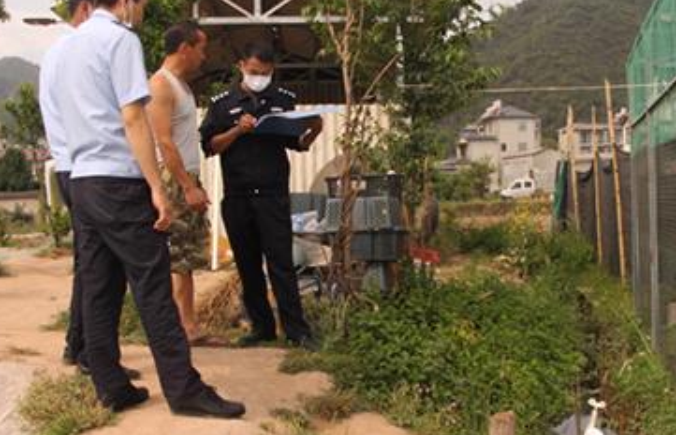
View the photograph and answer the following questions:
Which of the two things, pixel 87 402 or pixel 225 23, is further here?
pixel 225 23

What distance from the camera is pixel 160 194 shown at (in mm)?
4204

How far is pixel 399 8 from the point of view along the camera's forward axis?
788 cm

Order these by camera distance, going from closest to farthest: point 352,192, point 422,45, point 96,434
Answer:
point 96,434 < point 352,192 < point 422,45

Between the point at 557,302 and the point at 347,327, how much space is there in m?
3.06

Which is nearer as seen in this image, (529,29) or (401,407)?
(401,407)

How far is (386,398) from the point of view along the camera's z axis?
557 centimetres

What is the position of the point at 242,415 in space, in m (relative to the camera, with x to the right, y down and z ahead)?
(-0.43, 0.90, 4.47)

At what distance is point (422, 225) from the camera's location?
41.4ft

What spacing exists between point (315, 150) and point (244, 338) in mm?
7646

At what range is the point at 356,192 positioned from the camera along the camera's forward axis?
6.54m

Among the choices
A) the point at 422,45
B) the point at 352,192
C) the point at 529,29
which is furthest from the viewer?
the point at 529,29

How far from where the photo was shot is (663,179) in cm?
649

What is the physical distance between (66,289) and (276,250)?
17.9 ft

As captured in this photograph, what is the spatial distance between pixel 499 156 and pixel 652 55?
204 feet

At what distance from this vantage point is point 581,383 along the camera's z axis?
707 cm

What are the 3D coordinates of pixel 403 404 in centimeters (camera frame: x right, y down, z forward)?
(37, 105, 550)

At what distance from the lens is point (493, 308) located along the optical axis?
23.5 ft

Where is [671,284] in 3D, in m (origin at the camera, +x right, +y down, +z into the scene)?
(2.13, 0.42, 6.15)

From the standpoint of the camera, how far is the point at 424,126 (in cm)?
984

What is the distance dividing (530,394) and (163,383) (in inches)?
99.1

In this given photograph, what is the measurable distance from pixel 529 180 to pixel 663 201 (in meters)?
45.7

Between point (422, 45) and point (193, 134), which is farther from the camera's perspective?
point (422, 45)
